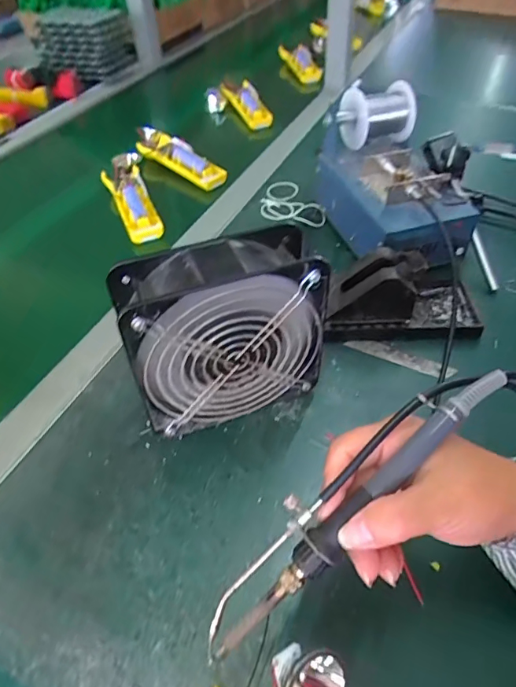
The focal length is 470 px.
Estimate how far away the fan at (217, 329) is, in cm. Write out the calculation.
Edge pixels: (118, 330), (330, 270)
True size across the view ≈ 17.3 cm
Size in the image = sqrt((330 - 118)^2 + (330 - 270)^2) = 220 px
Distance from the camera = focal length * true size / size in the image = 470 * 17.3 / 220 = 37.0 cm
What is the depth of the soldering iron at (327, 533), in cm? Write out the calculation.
Edge pixels: (208, 646), (498, 369)
True size across the view ≈ 21.0 cm
Size in the image = sqrt((498 - 208)^2 + (646 - 369)^2) = 401 px
Distance from the camera = focal length * true size / size in the image = 470 * 21.0 / 401 = 24.6 cm
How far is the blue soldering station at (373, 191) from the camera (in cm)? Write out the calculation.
Edge pixels: (317, 166), (479, 218)
True size across the view ≈ 20.5 cm
Size in the image = sqrt((479 - 317)^2 + (218 - 166)^2) = 170 px
Distance from the camera = focal length * true size / size in the image = 470 * 20.5 / 170 = 56.7 cm
